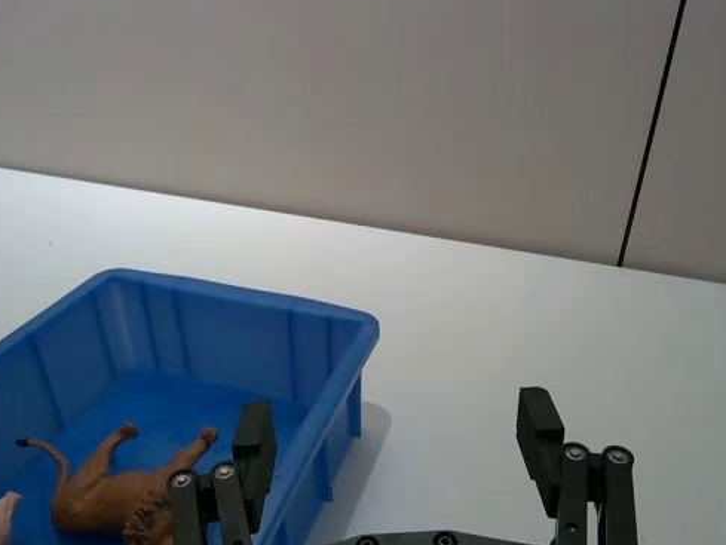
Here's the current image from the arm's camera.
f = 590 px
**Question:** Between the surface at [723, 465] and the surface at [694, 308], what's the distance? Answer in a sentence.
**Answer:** A string stretched from the surface at [723, 465] to the surface at [694, 308] would measure 16.8cm.

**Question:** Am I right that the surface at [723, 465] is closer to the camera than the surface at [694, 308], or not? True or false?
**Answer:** True.

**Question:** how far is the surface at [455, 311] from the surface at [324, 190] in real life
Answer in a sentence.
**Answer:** The surface at [324, 190] and the surface at [455, 311] are 20.9cm apart.

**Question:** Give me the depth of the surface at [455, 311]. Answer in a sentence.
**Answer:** Seen from the camera, the surface at [455, 311] lies at a depth of 45.2cm.

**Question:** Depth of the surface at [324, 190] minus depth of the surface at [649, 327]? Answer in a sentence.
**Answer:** The surface at [324, 190] sits deeper in the scene than the surface at [649, 327], by 15.8cm.

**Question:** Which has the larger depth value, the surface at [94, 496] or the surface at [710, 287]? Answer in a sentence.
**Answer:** Depth comparison of the surface at [94, 496] and the surface at [710, 287]: the farther is the surface at [710, 287].

